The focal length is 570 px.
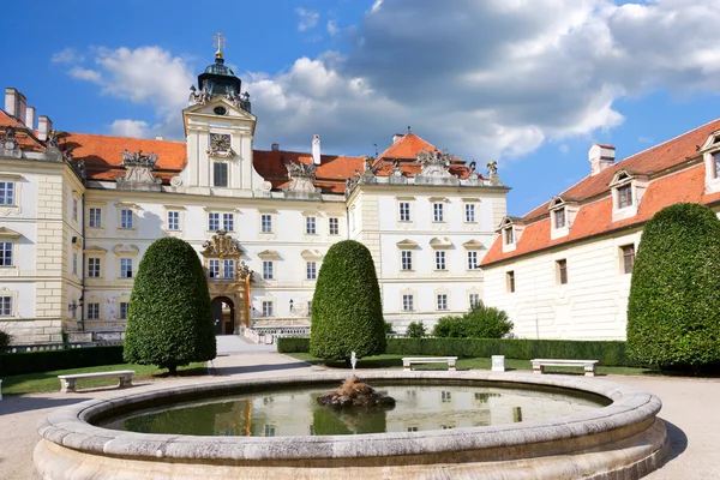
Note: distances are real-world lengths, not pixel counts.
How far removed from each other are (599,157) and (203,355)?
19847 mm

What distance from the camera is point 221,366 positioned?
68.5ft

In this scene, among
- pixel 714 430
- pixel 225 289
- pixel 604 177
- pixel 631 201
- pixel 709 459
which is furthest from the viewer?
pixel 225 289

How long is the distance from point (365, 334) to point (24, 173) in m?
23.2

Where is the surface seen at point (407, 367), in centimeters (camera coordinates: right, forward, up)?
(155, 1862, -418)

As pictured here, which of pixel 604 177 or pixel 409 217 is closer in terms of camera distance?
pixel 604 177

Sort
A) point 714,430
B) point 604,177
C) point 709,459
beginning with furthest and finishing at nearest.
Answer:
point 604,177
point 714,430
point 709,459

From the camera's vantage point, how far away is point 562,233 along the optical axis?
77.3ft

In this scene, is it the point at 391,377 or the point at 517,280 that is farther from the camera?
the point at 517,280

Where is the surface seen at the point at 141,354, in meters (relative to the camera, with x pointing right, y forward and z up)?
(-6.75, 17.58, -3.53)

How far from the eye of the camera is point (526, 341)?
2106 cm

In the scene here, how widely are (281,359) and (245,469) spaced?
1835 cm

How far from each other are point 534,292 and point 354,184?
17805 millimetres

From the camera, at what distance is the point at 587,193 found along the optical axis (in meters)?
23.6

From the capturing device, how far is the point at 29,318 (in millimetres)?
30594

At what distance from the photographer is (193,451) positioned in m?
5.39

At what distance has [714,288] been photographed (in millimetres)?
14164

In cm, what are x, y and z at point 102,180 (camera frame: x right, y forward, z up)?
(-1652, 3659, 381)

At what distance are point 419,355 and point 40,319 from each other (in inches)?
815

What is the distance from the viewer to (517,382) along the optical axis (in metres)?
11.8

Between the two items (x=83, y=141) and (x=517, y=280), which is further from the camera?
(x=83, y=141)

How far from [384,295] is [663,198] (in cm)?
2124

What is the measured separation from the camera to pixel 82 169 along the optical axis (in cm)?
3581
